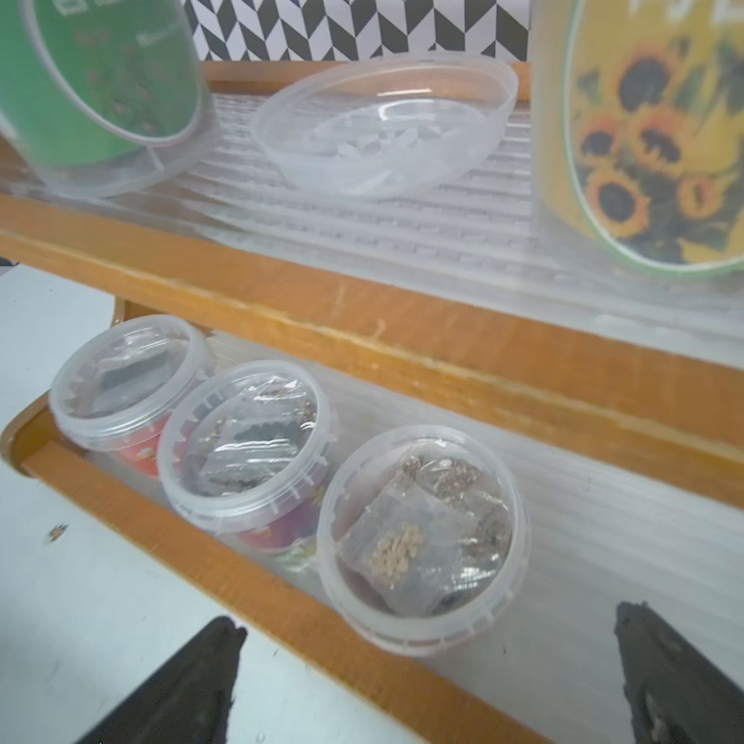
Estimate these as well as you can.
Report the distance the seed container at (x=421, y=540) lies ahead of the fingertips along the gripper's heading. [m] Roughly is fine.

0.03

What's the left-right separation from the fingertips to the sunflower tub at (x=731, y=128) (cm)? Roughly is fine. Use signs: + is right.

4

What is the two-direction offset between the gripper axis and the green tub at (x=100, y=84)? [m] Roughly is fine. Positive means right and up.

(-0.09, 0.11)

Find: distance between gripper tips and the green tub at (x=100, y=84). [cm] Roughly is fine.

16

